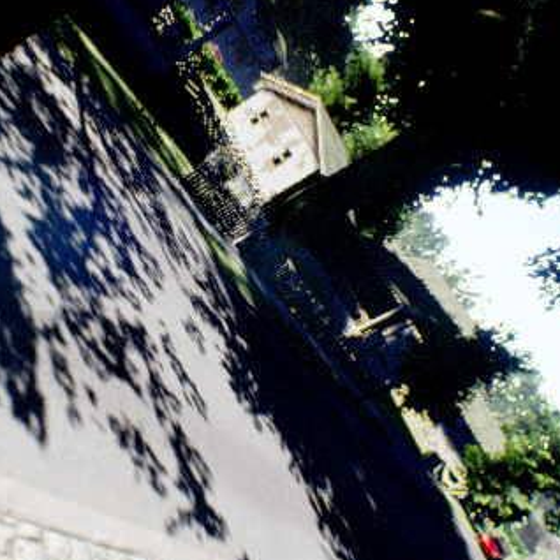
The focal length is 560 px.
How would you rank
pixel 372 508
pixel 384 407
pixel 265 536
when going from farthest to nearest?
pixel 384 407, pixel 372 508, pixel 265 536

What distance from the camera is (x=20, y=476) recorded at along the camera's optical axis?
5.42 metres

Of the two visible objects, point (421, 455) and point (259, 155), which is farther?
point (421, 455)

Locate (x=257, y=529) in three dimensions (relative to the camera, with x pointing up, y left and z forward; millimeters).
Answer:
(-4394, 465, 10314)

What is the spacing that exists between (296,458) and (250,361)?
106 inches

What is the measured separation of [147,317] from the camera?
10454 millimetres

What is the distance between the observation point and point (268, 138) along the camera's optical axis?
38.0 m

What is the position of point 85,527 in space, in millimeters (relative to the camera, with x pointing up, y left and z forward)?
(-2675, 2128, 5997)

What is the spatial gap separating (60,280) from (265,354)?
1005 centimetres

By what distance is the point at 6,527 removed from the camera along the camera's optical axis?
496 cm

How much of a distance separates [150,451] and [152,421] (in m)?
0.59

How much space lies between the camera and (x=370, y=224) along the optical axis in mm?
40260

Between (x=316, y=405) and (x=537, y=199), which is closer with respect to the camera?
(x=316, y=405)

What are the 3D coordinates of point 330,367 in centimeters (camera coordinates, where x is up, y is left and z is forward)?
(-402, -214, 2735)

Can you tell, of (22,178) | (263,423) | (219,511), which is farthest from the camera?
(263,423)

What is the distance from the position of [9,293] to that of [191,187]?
41.6 feet

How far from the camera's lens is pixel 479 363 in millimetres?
26791

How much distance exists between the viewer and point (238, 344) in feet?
50.2

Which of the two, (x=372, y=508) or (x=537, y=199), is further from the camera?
(x=537, y=199)

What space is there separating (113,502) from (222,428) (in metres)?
4.55

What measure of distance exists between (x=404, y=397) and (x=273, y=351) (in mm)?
11364

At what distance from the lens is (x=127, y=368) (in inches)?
343

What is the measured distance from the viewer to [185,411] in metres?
9.95
